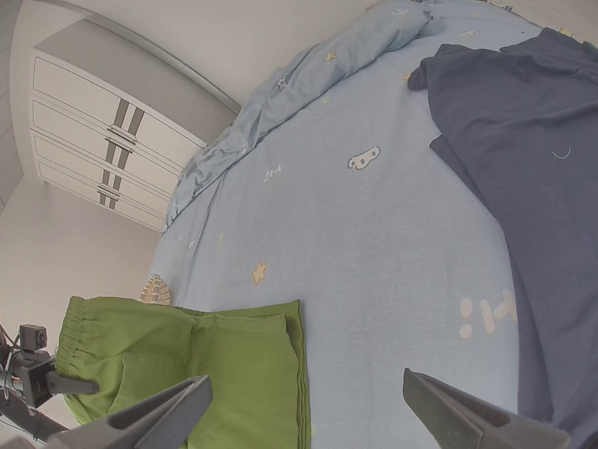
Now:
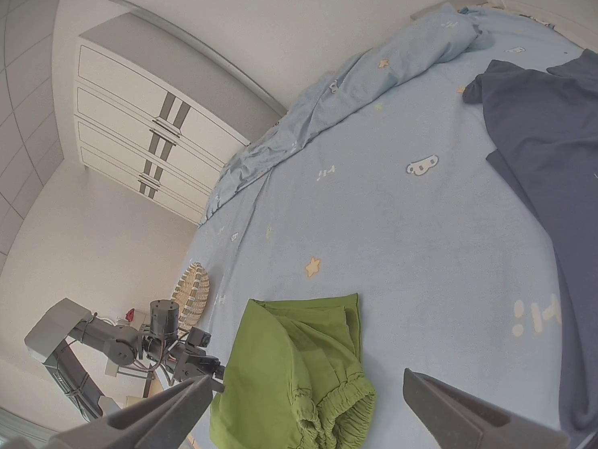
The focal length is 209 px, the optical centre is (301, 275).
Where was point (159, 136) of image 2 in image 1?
[115, 144]
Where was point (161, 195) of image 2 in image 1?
[122, 205]
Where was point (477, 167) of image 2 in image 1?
[420, 155]
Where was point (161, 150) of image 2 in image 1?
[118, 158]
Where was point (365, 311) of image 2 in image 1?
[307, 317]
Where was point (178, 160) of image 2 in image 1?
[136, 167]
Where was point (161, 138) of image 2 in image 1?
[117, 147]
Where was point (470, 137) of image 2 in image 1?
[413, 125]
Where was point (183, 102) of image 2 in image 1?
[137, 108]
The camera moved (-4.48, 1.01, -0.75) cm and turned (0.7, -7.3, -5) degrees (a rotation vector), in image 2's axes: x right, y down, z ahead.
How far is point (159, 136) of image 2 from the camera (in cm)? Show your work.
In image 1: (115, 144)
Lens distortion: too large to triangulate
Estimated depth ≈ 122.3 cm
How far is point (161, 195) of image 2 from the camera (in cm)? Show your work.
In image 1: (122, 205)
Lens distortion: too large to triangulate
Estimated depth ≈ 196.9 cm
